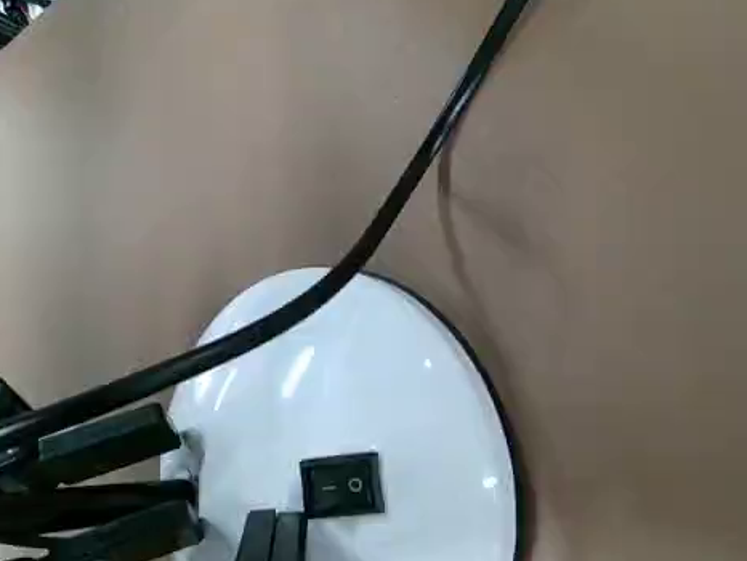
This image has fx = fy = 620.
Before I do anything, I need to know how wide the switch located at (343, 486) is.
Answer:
Somewhere near 1.7 cm.
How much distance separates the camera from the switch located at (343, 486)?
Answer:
Maybe 17.6 cm.
